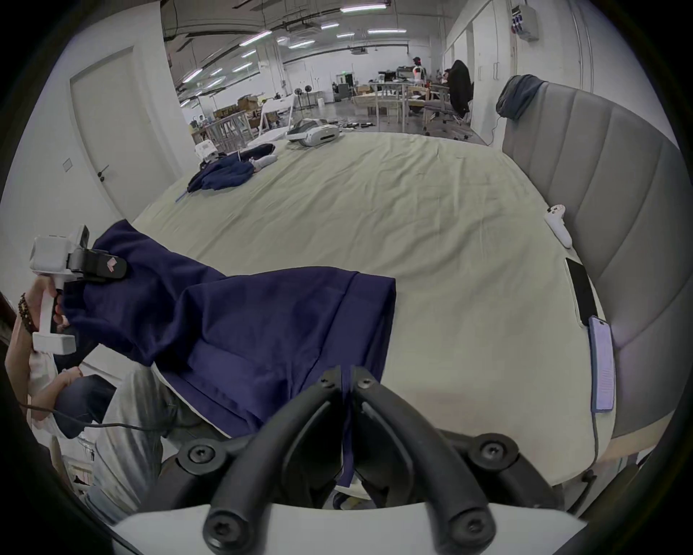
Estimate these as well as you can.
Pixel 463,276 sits 10.7 inches from the camera.
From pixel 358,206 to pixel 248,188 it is 14.9 inches.
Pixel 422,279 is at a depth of 11.0 inches.
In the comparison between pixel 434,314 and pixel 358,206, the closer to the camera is pixel 434,314.
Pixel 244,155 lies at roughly 26.8 inches from the camera.
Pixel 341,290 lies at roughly 10.2 inches from the camera.
